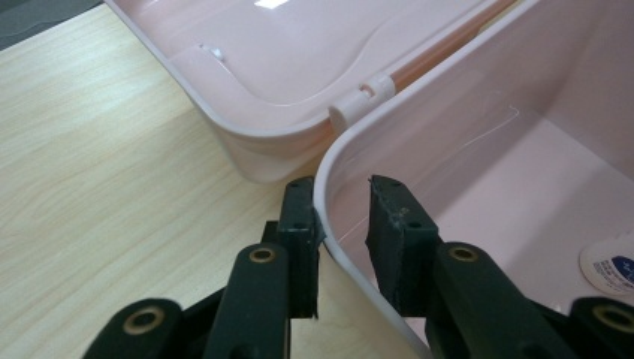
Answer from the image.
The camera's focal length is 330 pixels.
Q1. What is the depth value of the spot at x=23, y=195? No need to be exact. Don't use digits.
A1. Twenty-three centimetres.

Q2. depth from camera for the spot at x=193, y=344
No need to be exact. Don't use digits.
A2. Six centimetres.

Q3. Is it the spot at x=582, y=247 or the spot at x=162, y=89 that's farther from the camera?
A3. The spot at x=162, y=89.

Q4. farther from camera: the spot at x=205, y=139 than the spot at x=115, y=244?
A4. Yes.

Q5. distance the spot at x=592, y=39 and the spot at x=162, y=89
No need to be exact. Don't use digits.
A5. Thirty centimetres.

Q6. Kindly provide the distance between the spot at x=205, y=139 and the spot at x=193, y=344. No need to be exact. Don't use digits.
A6. Twenty centimetres.

